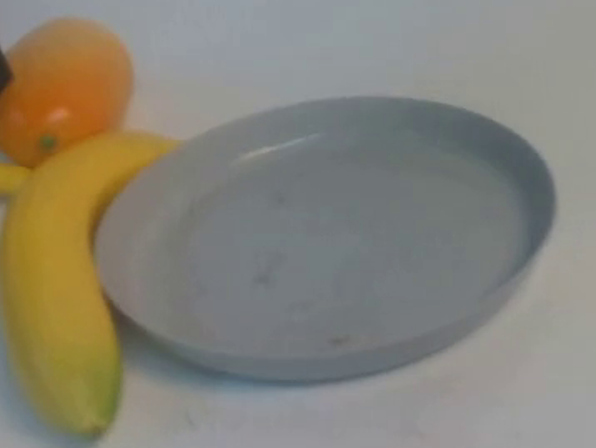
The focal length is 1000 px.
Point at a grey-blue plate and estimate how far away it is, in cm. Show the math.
Position in the image: (327, 240)
Endpoints: (103, 285), (554, 194)
Size in pixels = √((554 − 103)² + (285 − 194)²) = 460 px
Actual size ≈ 16.6 cm
Distance = focal length × actual size / size in pixels = 1000 × 16.6 / 460 = 36.1 cm
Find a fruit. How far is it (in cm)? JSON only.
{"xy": [67, 95], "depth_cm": 42.4}
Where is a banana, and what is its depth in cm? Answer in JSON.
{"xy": [60, 333], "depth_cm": 31.4}
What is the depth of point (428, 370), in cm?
32.9
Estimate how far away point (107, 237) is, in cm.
36.9
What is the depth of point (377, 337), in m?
0.34
